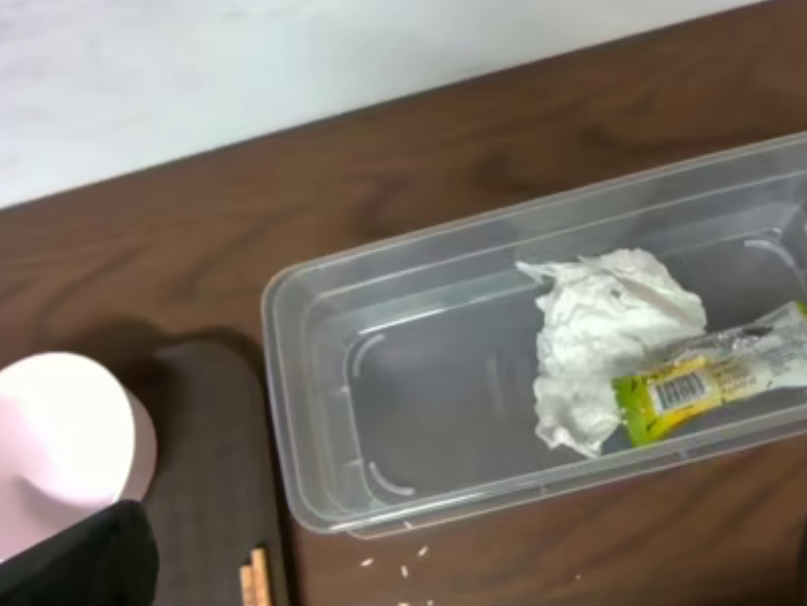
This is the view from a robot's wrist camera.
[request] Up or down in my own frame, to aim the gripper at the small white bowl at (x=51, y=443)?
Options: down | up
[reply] down
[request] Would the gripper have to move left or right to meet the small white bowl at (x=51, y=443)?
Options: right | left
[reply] left
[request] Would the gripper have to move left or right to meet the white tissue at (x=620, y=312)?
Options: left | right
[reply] right
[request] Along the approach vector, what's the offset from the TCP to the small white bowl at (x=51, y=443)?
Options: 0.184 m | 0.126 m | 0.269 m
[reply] 0.269 m
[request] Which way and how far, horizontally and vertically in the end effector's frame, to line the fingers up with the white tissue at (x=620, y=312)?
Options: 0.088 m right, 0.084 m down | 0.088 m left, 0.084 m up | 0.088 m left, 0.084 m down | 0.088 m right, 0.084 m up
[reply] 0.088 m right, 0.084 m down
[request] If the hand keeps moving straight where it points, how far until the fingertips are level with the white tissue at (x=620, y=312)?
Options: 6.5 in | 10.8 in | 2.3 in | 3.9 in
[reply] 10.8 in
